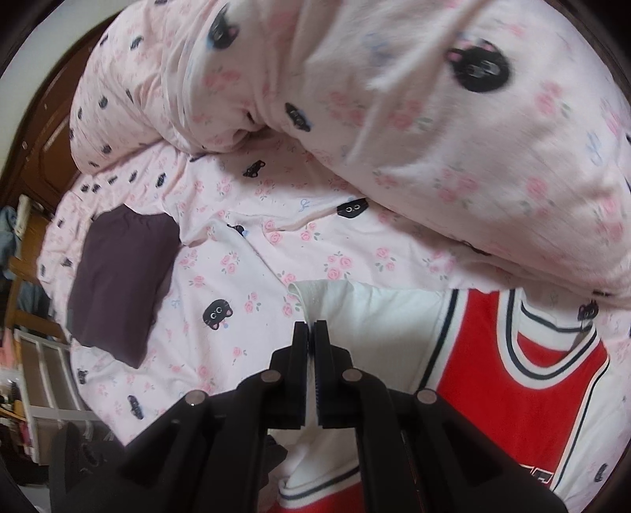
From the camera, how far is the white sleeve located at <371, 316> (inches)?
7.1 in

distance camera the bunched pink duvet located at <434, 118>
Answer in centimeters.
9.4 cm

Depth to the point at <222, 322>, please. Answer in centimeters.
22.7 cm

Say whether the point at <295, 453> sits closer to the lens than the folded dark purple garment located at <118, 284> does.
yes

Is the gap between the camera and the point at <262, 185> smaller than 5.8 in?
no

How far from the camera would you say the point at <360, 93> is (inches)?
4.1 in

